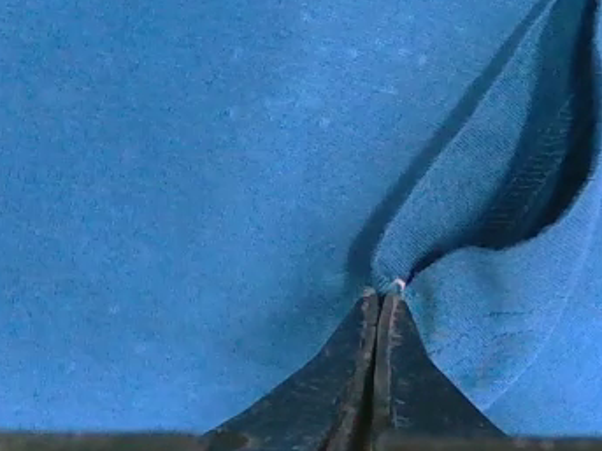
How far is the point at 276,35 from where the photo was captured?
0.489 feet

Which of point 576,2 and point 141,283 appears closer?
point 576,2

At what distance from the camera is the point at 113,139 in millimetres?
158

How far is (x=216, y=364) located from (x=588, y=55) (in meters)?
0.115

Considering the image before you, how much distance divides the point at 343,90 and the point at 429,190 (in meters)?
0.030

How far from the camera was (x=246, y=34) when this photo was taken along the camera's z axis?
0.149 meters

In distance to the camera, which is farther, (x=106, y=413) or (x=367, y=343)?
(x=106, y=413)

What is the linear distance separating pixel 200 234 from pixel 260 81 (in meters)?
0.038

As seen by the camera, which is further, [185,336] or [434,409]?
[185,336]

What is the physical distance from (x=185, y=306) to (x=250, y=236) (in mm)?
25

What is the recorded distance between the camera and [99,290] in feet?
0.560

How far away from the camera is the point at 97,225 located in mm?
165

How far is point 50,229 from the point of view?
0.542ft

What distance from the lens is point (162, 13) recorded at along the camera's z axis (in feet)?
0.486

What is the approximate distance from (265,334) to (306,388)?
0.252 feet

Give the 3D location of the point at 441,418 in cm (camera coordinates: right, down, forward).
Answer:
(1.7, 2.3, 8.2)

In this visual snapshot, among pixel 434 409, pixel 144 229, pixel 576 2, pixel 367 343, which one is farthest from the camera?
pixel 144 229

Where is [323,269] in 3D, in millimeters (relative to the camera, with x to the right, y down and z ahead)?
(6, 10, 165)

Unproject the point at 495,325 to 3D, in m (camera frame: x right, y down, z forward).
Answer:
(0.046, 0.024, 0.159)

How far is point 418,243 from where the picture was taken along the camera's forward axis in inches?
6.33

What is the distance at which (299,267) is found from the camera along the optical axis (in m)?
0.165

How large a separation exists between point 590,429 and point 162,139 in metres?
0.136

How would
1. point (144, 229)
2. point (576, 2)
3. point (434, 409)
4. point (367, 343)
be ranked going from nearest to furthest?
point (434, 409) < point (367, 343) < point (576, 2) < point (144, 229)
